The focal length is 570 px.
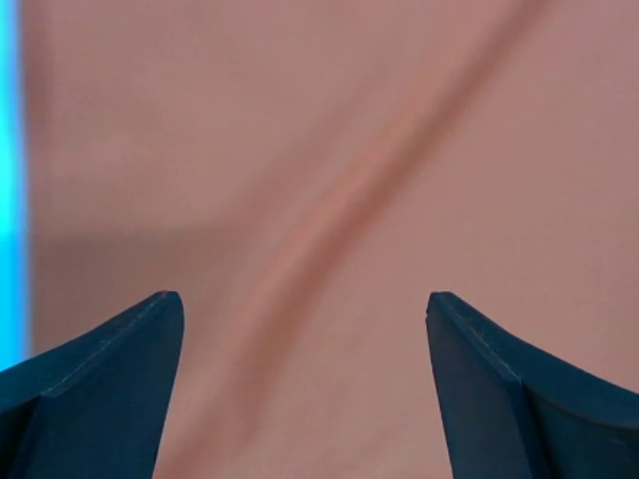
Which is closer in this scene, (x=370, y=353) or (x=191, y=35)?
(x=191, y=35)

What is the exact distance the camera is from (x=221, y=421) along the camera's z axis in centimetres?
27.6

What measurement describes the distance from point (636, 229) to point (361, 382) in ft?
0.65

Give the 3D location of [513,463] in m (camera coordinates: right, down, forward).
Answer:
(0.028, 0.033, 0.082)

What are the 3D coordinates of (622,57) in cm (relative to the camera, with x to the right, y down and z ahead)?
(17.2, -10.3, 31.9)

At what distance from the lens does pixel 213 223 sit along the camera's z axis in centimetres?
25.7

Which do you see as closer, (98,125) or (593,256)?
(98,125)

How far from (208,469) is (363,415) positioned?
0.08m

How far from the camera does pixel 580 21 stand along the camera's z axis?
305 millimetres

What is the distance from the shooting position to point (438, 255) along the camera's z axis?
0.986 ft

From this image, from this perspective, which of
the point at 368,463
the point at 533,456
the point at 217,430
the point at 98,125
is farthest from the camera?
the point at 368,463

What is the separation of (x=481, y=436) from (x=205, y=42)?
20.1 cm

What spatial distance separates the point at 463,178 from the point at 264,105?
4.42 inches

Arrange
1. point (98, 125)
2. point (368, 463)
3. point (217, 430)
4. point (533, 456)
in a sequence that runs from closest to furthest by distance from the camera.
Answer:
point (533, 456)
point (98, 125)
point (217, 430)
point (368, 463)

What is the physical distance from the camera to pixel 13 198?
228 mm

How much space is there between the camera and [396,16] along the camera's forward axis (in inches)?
10.58

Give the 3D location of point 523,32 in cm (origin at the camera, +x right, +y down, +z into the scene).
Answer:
(10.6, -10.8, 29.4)

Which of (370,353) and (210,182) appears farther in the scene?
(370,353)

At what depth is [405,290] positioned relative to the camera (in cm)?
29.8

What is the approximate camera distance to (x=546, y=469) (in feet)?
0.23

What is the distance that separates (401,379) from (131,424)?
21.4cm

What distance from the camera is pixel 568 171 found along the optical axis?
0.32m

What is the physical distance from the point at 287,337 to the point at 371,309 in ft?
0.15
